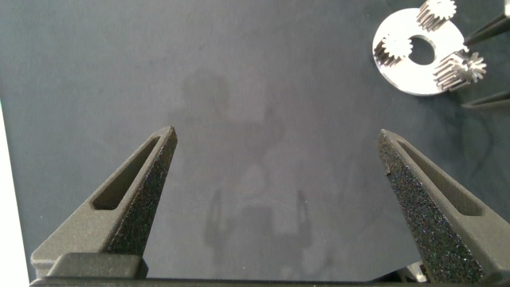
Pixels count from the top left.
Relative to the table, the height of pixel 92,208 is 24.2 centimetres.
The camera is 32.2 centimetres above the table.
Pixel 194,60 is 0.0 centimetres above the table.
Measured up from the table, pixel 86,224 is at 24.7 centimetres.
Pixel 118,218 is 24.5 centimetres above the table.
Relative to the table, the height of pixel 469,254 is 25.1 centimetres.
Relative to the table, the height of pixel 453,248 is 24.5 centimetres.
